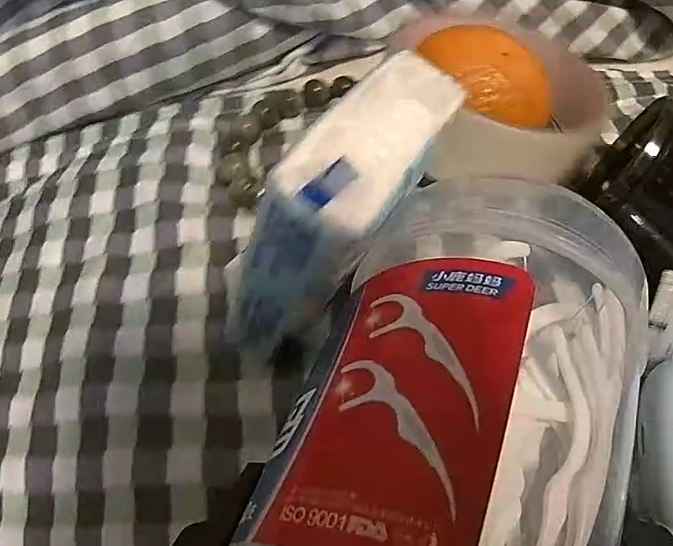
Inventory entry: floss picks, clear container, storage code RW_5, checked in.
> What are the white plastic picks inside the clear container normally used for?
They are used for cleaning between the teeth.
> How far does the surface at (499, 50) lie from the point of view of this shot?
Around 6.7 inches
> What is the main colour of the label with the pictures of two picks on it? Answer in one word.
Red
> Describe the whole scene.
A clear container of white floss picks with a printed label stands in front on a checkered cloth. Behind it are a blurry white and blue packet, a string of round beads and a bowl holding a round fruit. A shiny dark object is partly visible at the right edge.
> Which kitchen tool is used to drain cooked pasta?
A colander
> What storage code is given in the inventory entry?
The storage code is RW_5.
